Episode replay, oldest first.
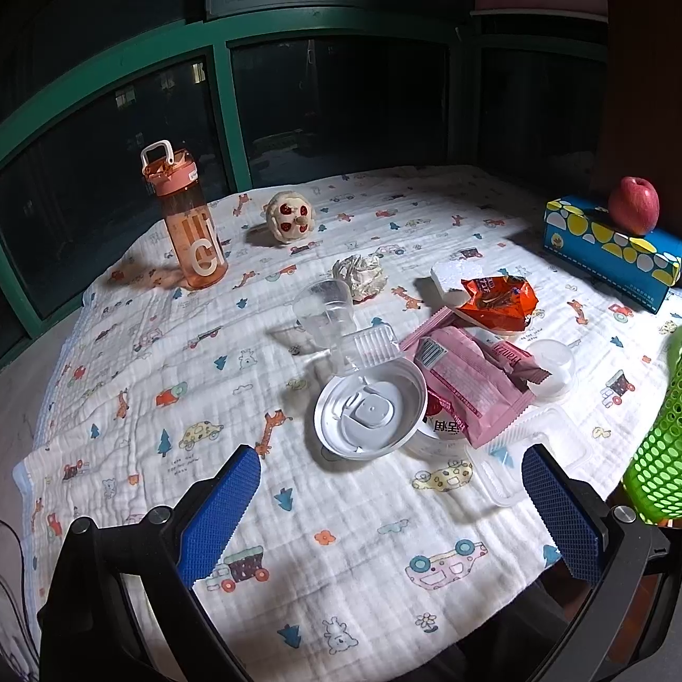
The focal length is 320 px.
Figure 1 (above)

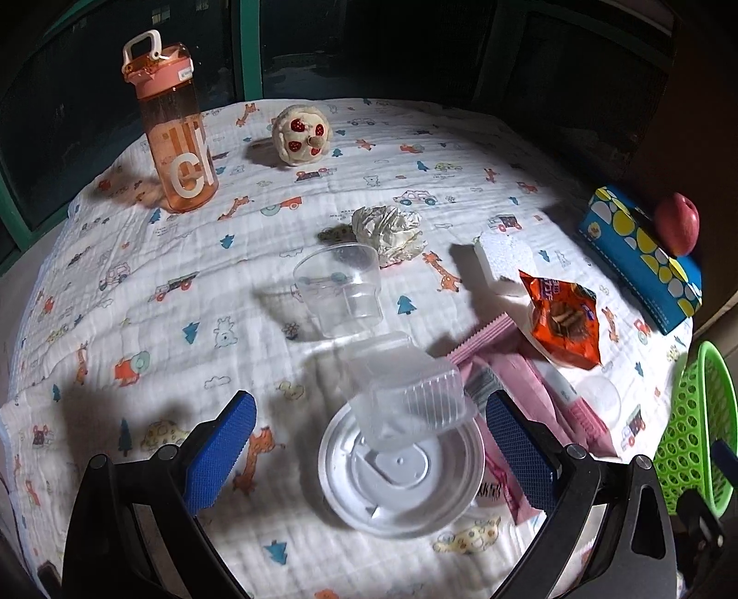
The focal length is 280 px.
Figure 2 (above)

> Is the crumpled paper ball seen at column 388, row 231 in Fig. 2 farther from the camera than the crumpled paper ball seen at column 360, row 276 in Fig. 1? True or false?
False
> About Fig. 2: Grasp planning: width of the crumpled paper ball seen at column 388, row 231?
2.2 in
